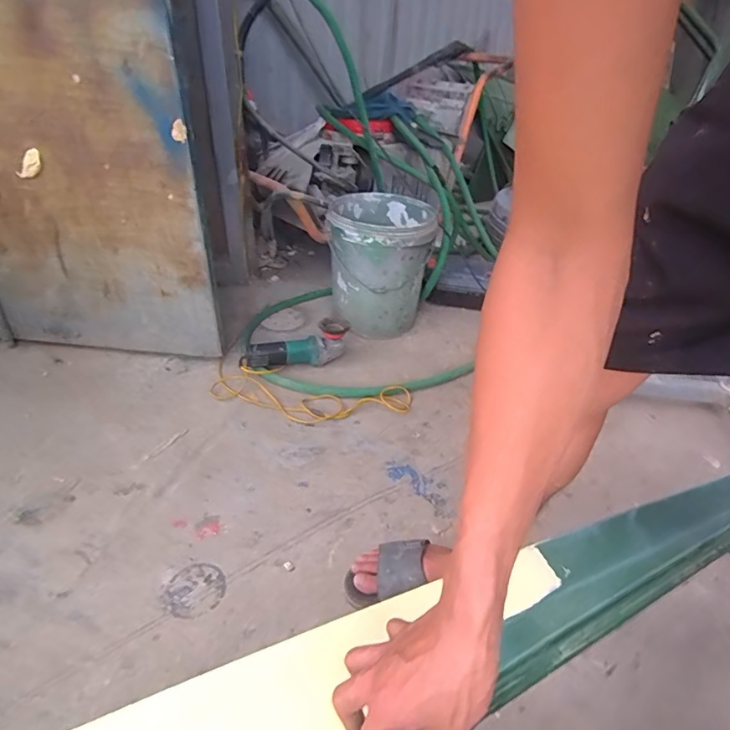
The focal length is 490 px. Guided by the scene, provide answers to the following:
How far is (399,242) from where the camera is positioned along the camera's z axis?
4.190 ft

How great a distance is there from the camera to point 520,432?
0.995 ft

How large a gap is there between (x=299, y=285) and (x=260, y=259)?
0.647 ft

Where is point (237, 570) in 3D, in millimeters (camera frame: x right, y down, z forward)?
(-216, 348, 831)

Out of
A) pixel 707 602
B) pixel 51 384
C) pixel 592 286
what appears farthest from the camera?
pixel 51 384

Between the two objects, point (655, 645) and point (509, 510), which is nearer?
point (509, 510)

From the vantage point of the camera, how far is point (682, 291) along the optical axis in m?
0.449

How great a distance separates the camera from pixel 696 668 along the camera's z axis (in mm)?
748

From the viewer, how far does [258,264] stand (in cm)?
179.7

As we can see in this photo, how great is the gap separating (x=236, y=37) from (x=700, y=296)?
1.524m

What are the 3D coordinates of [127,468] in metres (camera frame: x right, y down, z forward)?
(-0.487, 0.212, 1.007)

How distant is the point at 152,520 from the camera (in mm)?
898

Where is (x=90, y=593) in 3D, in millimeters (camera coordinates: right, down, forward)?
(-438, 364, 784)

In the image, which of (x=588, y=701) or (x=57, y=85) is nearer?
(x=588, y=701)

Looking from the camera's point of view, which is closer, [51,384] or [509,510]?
[509,510]

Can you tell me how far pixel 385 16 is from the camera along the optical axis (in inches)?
82.06

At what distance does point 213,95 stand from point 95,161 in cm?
50.8

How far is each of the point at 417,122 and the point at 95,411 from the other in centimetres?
163.0

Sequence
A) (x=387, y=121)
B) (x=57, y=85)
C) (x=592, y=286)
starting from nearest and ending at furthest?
(x=592, y=286) < (x=57, y=85) < (x=387, y=121)

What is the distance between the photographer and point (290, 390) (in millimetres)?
1224

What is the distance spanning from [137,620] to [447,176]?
6.141ft

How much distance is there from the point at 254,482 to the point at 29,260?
2.675ft

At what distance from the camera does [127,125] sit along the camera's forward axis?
1017mm
